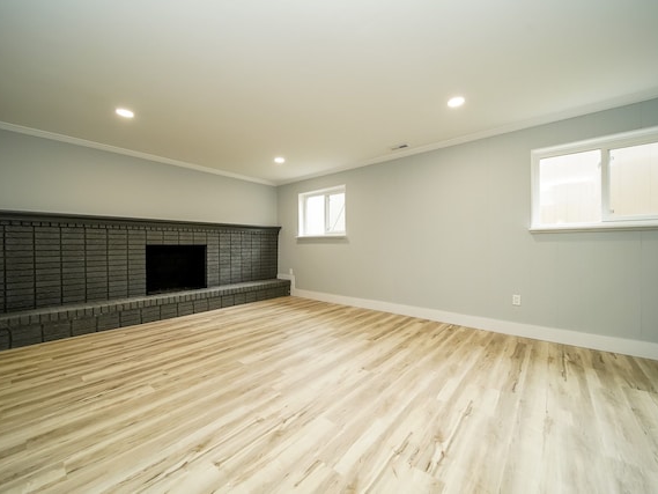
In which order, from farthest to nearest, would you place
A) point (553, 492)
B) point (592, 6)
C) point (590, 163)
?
point (590, 163), point (592, 6), point (553, 492)

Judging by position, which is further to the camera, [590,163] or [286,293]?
[286,293]

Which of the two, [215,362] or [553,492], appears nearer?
[553,492]

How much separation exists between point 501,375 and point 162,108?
12.2ft

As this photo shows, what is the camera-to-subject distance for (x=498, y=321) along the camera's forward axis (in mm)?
2995

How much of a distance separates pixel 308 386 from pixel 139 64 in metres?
2.58

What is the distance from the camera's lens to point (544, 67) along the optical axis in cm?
192

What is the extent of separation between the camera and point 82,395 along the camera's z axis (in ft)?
6.02

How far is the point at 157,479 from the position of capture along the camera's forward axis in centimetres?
116

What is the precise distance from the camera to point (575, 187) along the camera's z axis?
2.66 m

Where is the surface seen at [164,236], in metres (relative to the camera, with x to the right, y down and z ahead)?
(-2.38, -0.15, 4.01)

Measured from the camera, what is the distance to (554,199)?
2747mm

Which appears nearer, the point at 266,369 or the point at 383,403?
the point at 383,403

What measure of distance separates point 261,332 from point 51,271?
2.48 m

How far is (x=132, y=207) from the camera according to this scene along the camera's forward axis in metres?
3.86

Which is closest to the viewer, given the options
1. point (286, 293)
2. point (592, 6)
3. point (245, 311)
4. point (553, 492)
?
point (553, 492)

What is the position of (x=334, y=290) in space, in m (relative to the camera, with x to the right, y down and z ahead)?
(0.11, 0.75, 4.64)

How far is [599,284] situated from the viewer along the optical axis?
245 cm

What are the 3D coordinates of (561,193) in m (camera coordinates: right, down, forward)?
(2.41, -0.55, 2.72)

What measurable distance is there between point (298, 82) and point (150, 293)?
3.54 m

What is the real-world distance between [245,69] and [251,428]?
236cm

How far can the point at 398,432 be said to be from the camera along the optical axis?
1429 millimetres

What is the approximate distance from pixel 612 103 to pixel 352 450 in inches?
138
